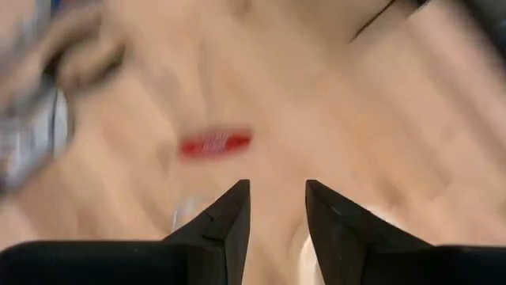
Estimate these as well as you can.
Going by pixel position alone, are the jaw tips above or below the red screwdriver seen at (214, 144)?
below
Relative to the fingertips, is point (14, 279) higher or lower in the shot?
lower
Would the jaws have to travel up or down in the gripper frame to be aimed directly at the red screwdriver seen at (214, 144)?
down
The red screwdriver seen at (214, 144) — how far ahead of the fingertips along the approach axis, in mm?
about 145 millimeters
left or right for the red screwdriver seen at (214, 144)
left
